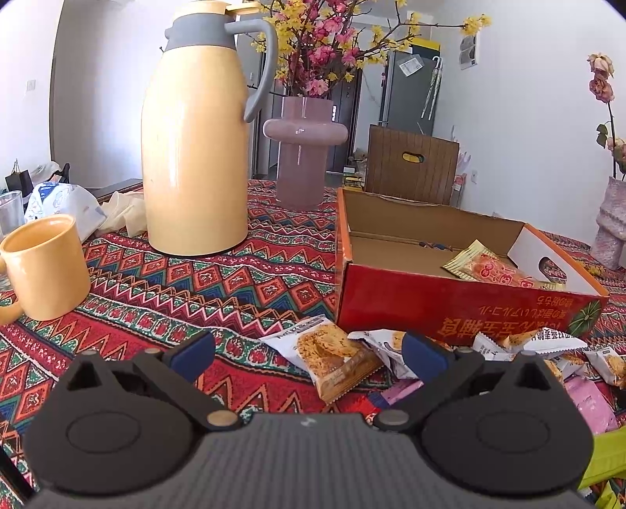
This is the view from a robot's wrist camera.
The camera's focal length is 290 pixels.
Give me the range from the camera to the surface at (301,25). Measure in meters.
0.280
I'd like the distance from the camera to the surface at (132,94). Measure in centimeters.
231.5
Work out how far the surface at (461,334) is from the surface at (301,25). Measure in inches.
15.4
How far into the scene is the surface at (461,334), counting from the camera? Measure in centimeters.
22.3
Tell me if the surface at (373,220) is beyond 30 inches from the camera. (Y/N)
N
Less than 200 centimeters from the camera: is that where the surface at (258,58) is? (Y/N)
N
